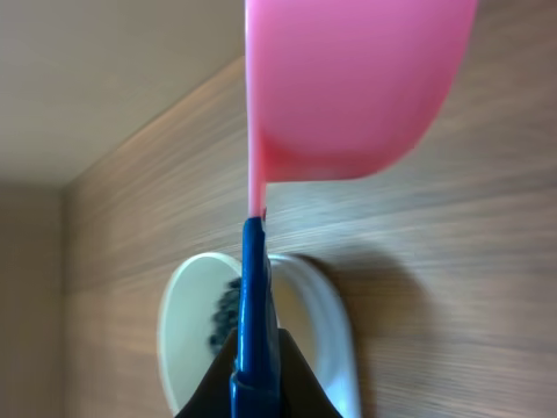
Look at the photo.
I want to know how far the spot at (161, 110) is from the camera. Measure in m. 0.60 metres
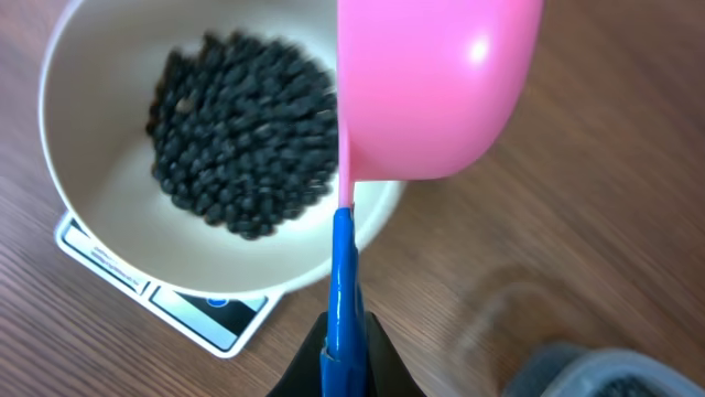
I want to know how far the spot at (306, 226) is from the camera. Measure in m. 0.22 metres
